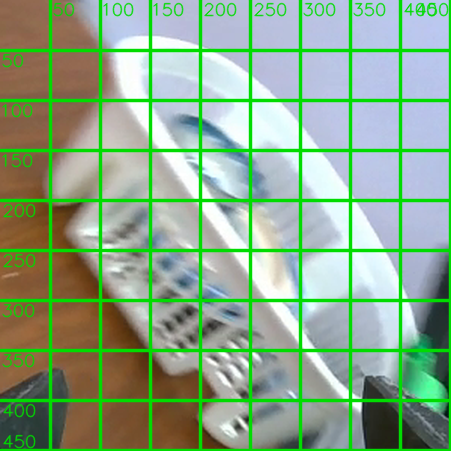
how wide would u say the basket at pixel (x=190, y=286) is I'd estimate 33.9cm.
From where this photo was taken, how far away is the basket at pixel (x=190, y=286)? It's roughly 50.4cm from the lens.
